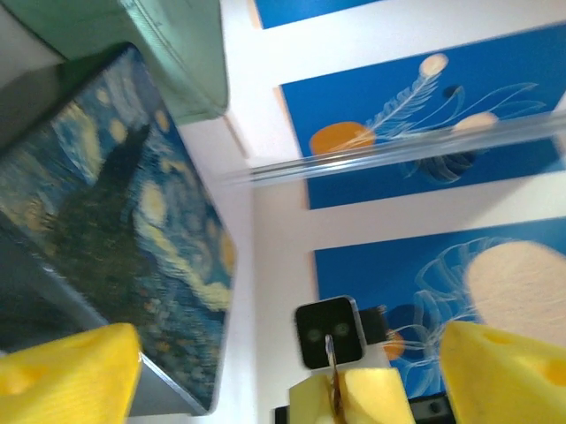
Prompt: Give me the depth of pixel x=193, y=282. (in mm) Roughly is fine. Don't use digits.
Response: Two hundred eighty-three millimetres.

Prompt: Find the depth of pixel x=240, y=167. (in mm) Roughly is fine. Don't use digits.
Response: Eight hundred four millimetres.

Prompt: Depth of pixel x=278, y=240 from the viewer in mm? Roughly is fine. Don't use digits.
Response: Eight hundred seventy millimetres.

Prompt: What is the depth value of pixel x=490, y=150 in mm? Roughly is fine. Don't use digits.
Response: Eight hundred sixty-seven millimetres.

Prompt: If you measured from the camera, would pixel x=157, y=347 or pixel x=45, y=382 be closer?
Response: Pixel x=45, y=382.

